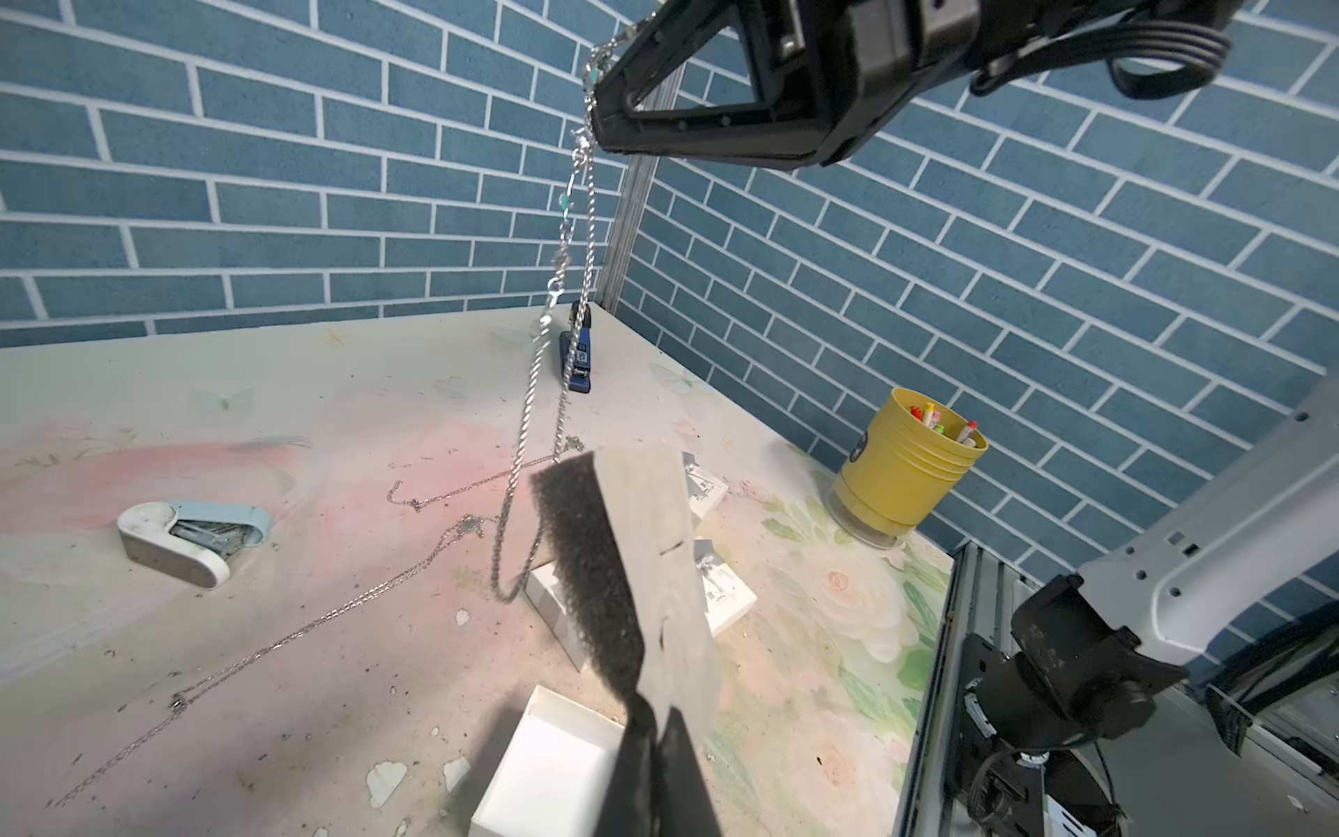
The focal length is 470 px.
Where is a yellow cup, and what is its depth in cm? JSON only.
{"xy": [904, 466], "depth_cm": 52.4}
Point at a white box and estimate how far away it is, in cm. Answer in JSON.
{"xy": [551, 780], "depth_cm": 27.4}
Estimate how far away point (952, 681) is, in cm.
44.8
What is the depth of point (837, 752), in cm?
35.5
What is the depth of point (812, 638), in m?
0.431
